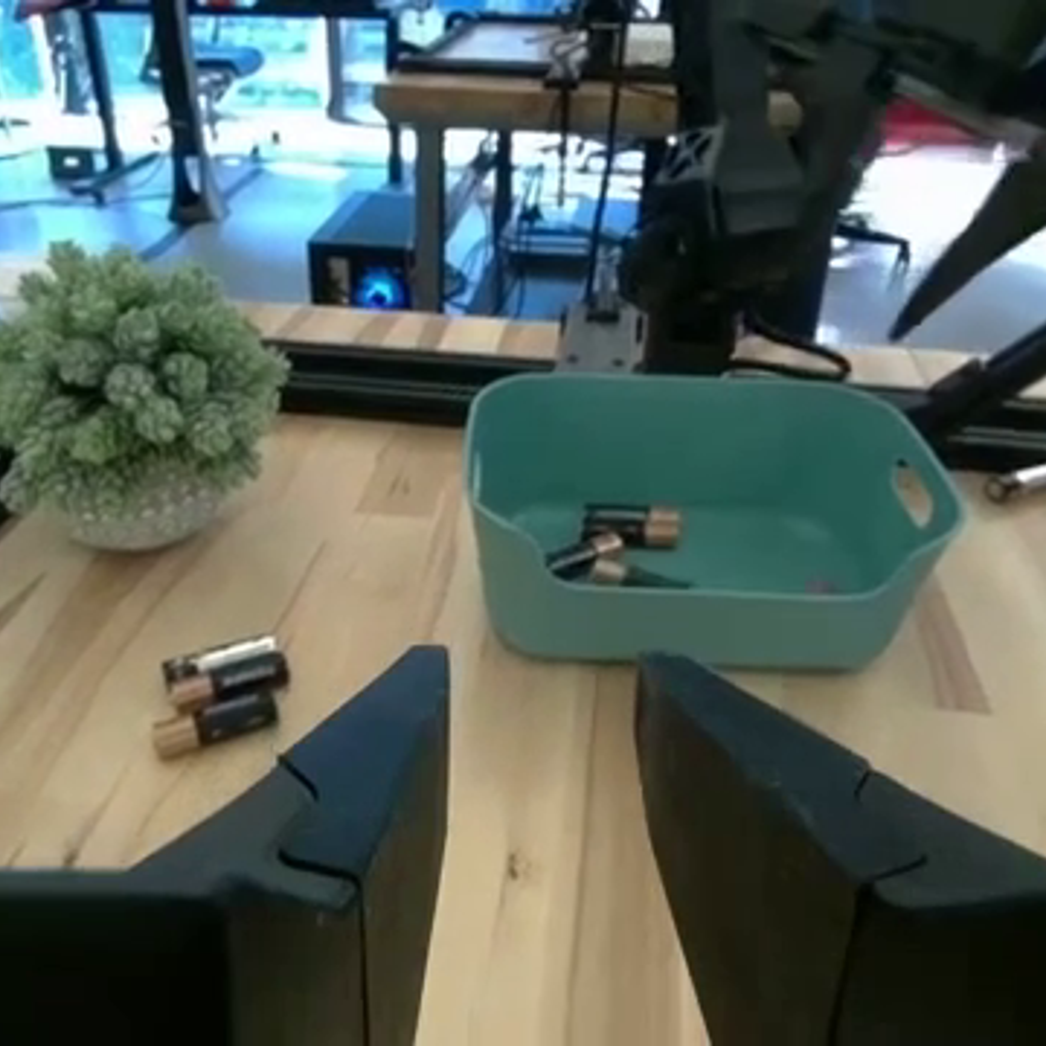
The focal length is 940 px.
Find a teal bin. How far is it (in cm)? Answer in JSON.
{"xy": [794, 466], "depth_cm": 49.1}
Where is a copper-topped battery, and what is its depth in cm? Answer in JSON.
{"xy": [260, 672], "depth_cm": 39.2}
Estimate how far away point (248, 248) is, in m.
3.431
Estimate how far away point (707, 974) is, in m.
0.084
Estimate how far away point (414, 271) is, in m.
2.076
